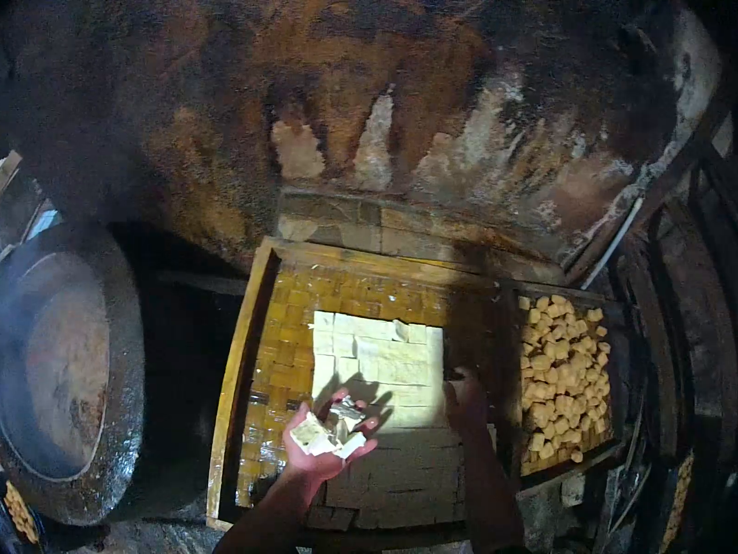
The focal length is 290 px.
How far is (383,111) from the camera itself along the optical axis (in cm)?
64.9

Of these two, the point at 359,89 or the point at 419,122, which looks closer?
the point at 359,89

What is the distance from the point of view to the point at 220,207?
94.2 cm

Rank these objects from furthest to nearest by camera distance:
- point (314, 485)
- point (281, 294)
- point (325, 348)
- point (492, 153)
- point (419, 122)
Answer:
point (492, 153), point (419, 122), point (281, 294), point (325, 348), point (314, 485)

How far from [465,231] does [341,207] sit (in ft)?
1.426

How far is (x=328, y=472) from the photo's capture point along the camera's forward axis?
355mm

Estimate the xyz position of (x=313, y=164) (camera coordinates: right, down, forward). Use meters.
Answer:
(-0.163, -0.342, 0.801)

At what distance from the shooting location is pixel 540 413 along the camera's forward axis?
608 millimetres

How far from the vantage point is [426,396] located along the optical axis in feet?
1.721

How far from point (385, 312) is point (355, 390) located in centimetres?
18.0

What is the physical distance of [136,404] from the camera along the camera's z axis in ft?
1.509

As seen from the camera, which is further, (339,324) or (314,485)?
(339,324)

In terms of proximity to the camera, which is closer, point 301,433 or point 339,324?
point 301,433

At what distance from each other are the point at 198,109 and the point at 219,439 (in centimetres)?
82.3

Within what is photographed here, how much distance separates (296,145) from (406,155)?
0.322 m

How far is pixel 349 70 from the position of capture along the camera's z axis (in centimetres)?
54.8

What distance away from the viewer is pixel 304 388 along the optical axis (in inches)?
19.58

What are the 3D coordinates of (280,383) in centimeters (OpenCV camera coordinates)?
(-16.6, 20.1, 49.2)

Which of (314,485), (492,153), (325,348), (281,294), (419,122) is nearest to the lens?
(314,485)

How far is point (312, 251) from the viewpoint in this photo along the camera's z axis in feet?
1.944

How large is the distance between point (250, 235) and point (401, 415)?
916 mm

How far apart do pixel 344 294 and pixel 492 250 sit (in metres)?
0.614

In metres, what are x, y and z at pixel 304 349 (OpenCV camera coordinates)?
(-0.126, 0.142, 0.532)
